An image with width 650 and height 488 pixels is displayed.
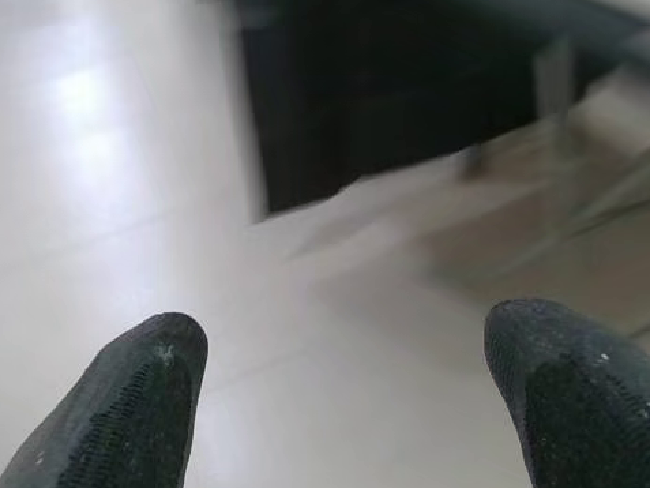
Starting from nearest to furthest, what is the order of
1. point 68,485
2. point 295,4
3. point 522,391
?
1. point 68,485
2. point 522,391
3. point 295,4

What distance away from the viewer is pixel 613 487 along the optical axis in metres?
0.065

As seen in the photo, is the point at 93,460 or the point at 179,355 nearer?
the point at 93,460

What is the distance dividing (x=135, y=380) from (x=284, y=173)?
0.899 metres

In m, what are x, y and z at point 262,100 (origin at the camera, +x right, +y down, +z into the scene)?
(-0.097, -0.223, 0.870)

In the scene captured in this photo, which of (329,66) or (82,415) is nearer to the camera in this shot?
(82,415)

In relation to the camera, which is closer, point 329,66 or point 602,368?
point 602,368

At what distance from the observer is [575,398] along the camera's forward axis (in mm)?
72

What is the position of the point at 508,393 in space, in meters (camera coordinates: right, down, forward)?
(0.030, 0.025, 0.092)

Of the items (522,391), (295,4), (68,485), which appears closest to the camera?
(68,485)

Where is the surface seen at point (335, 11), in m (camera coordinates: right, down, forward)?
(0.015, -0.337, 0.819)

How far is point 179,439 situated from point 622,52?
1.190 ft

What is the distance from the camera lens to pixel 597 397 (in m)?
0.069

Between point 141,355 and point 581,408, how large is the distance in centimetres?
6.0

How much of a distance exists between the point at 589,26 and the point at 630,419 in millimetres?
372

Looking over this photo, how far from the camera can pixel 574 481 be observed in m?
0.073

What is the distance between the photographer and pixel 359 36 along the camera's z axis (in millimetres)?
844

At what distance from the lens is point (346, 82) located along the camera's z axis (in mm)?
882

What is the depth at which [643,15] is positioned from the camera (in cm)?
35.7

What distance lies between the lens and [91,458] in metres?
0.062

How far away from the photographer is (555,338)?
0.269 feet

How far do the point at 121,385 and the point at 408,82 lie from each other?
0.895 meters

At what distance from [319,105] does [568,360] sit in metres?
0.853
